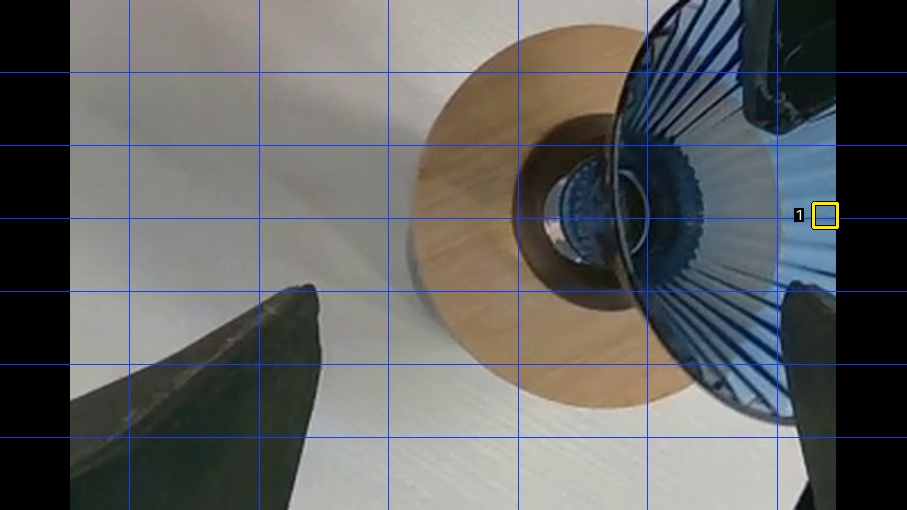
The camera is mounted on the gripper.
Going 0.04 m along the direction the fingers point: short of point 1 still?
yes
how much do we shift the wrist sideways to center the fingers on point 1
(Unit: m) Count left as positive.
-0.068
